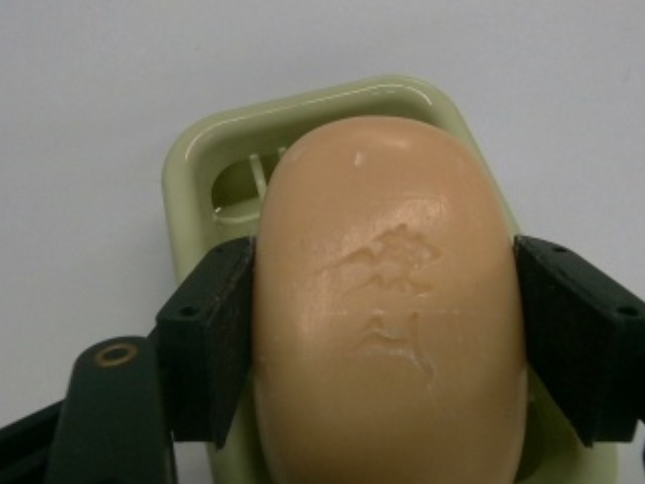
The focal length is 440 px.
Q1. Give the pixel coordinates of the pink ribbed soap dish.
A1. not in this picture

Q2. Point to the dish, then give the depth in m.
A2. (204,162), 0.12 m

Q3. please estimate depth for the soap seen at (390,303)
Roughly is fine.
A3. 0.08 m

